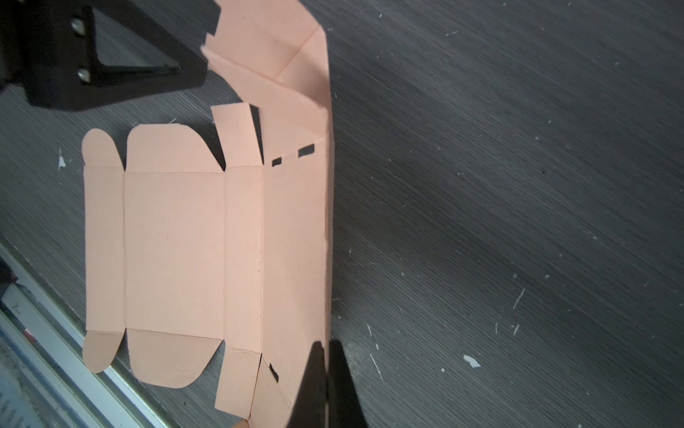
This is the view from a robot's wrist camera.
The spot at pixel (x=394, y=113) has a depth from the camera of 19.5 cm.
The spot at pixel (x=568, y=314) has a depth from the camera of 17.4 cm.
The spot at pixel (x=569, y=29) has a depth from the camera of 17.8 cm.
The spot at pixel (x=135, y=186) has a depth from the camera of 22.4 cm.
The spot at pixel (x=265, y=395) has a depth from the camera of 17.8 cm.
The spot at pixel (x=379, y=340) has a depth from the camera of 19.3 cm.
